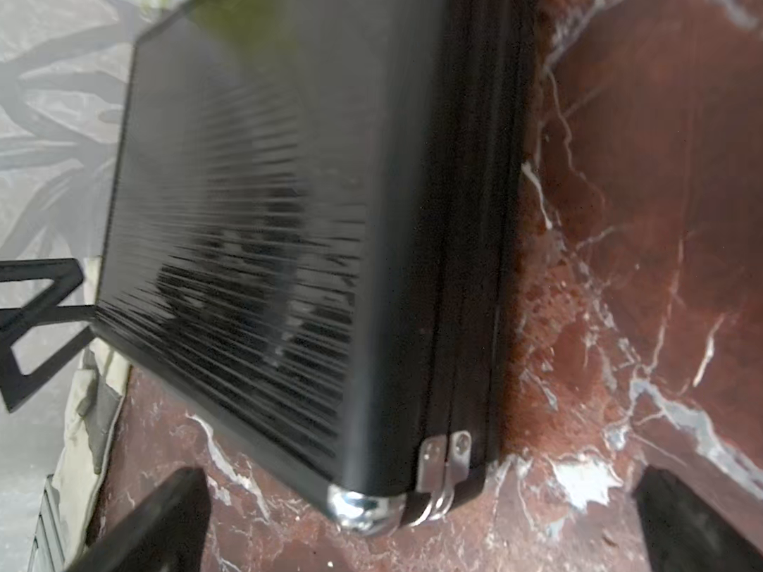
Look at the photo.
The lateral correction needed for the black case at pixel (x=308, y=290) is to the left.
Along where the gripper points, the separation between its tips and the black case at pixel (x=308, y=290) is 6.5 cm.
